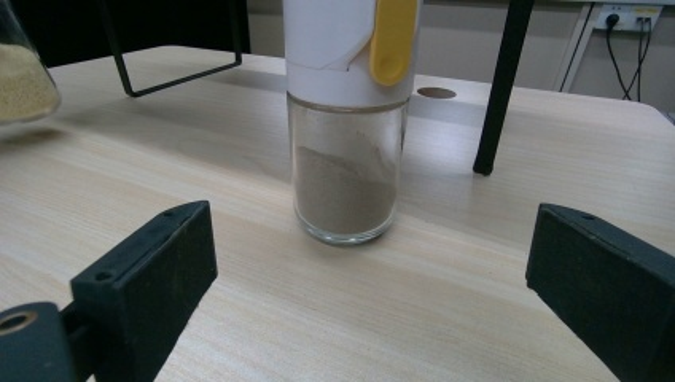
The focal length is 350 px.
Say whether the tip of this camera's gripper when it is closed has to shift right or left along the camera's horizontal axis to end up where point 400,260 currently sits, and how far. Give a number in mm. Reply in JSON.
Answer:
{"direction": "right", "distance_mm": 28}

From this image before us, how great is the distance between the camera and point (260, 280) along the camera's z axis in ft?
0.605

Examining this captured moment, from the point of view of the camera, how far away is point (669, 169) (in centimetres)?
31.1

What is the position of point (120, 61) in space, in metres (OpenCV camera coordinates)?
(-0.273, -0.163, 0.432)

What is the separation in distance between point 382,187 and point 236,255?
0.305 feet

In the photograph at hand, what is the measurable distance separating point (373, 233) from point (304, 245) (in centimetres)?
4.2

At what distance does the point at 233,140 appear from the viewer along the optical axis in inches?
13.00

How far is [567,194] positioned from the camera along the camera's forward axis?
0.268 m

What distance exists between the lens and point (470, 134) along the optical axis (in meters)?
0.358

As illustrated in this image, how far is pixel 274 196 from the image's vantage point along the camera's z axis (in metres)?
0.253

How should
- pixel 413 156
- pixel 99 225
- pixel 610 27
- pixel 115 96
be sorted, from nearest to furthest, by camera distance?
pixel 99 225 < pixel 413 156 < pixel 115 96 < pixel 610 27

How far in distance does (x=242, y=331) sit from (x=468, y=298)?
4.46 inches

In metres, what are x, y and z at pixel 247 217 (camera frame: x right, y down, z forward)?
(-0.060, 0.018, 0.231)

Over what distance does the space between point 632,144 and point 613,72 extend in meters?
1.055

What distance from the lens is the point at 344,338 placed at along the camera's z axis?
157 millimetres

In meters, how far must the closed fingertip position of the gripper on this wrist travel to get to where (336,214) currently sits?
0.086

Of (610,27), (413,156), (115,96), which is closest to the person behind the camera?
(413,156)

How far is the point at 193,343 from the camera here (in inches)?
6.02

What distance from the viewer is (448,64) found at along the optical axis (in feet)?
4.506

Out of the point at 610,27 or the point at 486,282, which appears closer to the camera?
the point at 486,282

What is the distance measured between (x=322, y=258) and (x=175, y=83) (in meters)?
0.405

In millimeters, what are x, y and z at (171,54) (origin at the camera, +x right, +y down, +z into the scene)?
(-304, -249, 631)

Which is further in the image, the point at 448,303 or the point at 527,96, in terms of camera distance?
the point at 527,96

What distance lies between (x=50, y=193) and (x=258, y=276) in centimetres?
18.3

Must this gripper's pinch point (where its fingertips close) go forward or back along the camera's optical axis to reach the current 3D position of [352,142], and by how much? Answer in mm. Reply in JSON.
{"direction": "forward", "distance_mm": 63}

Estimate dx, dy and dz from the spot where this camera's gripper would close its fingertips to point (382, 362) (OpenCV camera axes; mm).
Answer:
(11, 67, 36)

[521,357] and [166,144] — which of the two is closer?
[521,357]
